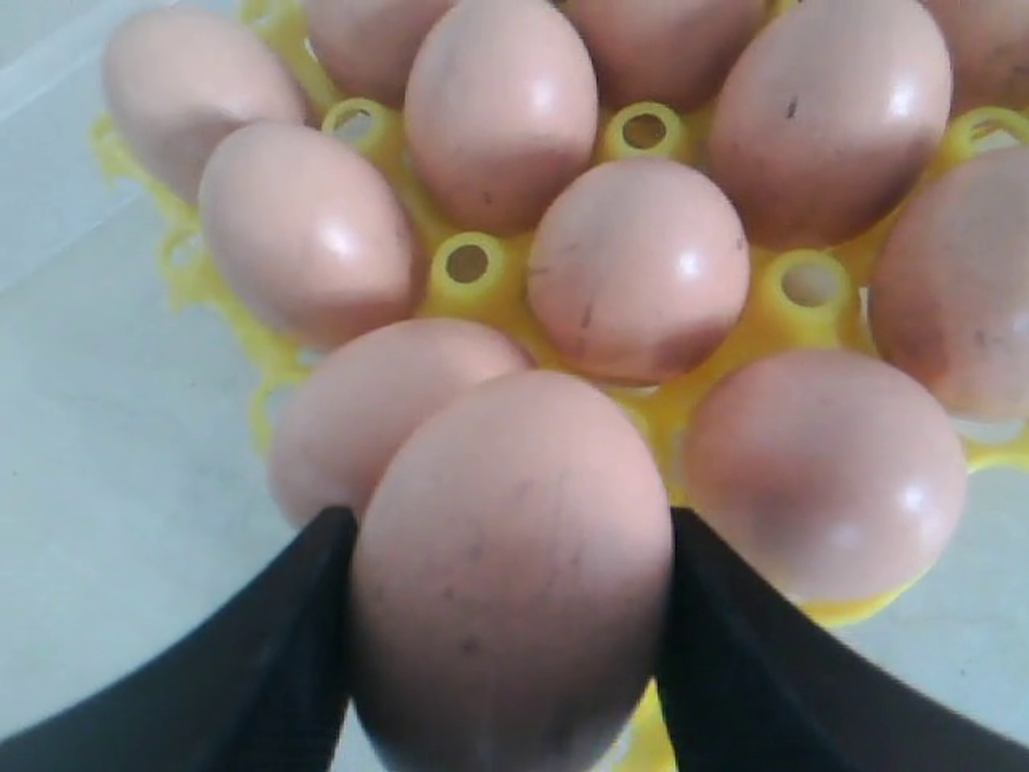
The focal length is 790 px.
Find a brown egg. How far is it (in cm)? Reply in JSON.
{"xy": [512, 570], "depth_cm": 8.8}
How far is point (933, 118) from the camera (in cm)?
14.4
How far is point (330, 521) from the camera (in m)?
0.109
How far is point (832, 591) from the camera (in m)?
0.129
